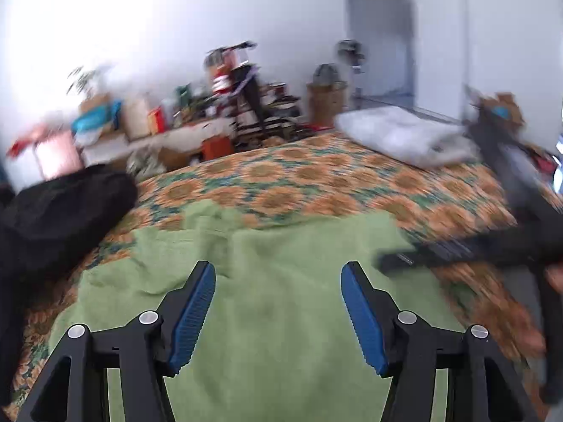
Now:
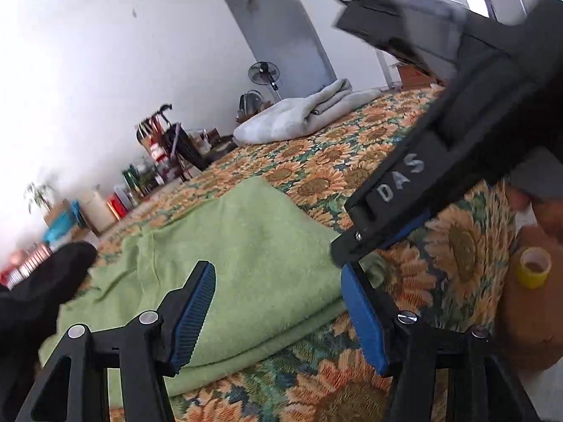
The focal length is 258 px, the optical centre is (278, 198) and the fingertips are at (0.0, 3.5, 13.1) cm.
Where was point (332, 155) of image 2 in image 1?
[455, 220]
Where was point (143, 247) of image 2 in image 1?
[236, 246]
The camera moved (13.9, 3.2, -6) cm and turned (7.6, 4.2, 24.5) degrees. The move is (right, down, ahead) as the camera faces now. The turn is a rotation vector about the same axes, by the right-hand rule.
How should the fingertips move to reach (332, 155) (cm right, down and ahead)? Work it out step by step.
In image 1: (455, 220)
Lens distortion: too large to triangulate
Depth: about 36.9 cm
Right of the camera: about 8.0 cm
Down from the camera: about -6.3 cm
Offset = (right, down, depth) - fingertips = (8.0, -6.3, 36.9) - (0.0, 3.5, 13.1) = (8.0, -9.8, 23.8) cm
Is that point where the fingertips would close? no
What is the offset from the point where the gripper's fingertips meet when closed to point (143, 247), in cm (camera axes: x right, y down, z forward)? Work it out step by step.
In image 1: (236, 246)
Lens distortion: too large to triangulate
Depth: about 28.8 cm
Right of the camera: about -16.9 cm
Down from the camera: about 6.1 cm
Offset = (right, down, depth) - fingertips = (-16.9, 6.1, 28.8) - (0.0, 3.5, 13.1) = (-16.9, 2.6, 15.7) cm
Is that point where the fingertips would close? no
